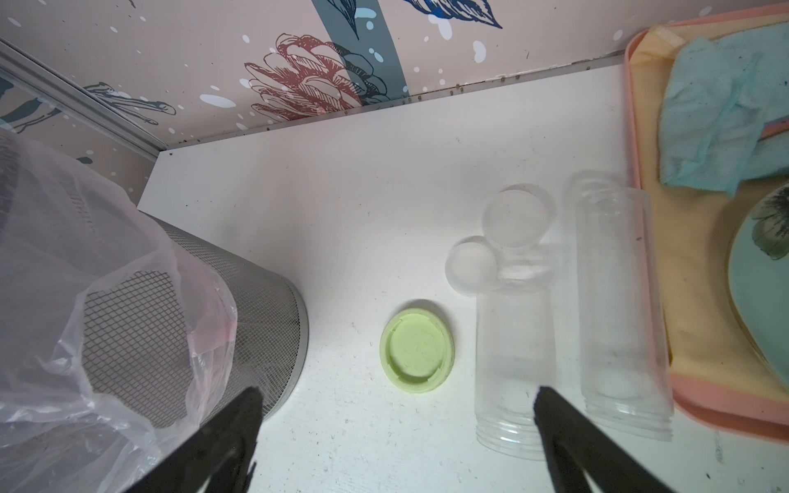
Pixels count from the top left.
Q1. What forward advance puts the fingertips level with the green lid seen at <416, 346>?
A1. 16.0 centimetres ahead.

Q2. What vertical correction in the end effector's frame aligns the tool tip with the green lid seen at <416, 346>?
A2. It's 13.9 centimetres down.

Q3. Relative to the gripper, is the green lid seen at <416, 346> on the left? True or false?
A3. False

